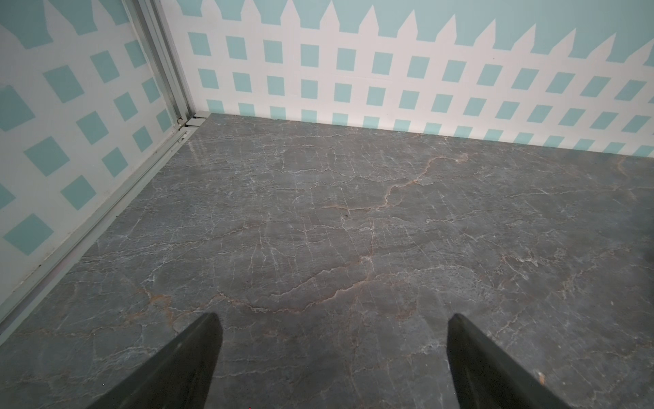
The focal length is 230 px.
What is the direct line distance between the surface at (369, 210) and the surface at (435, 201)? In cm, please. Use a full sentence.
The direct distance between the surface at (369, 210) and the surface at (435, 201) works out to 9.1 cm.
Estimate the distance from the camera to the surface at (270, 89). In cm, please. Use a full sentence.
As far as I can tell, the surface at (270, 89) is 41.4 cm from the camera.
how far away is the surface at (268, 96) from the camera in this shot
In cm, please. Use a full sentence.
Measured from the camera, the surface at (268, 96) is 42.3 cm away.
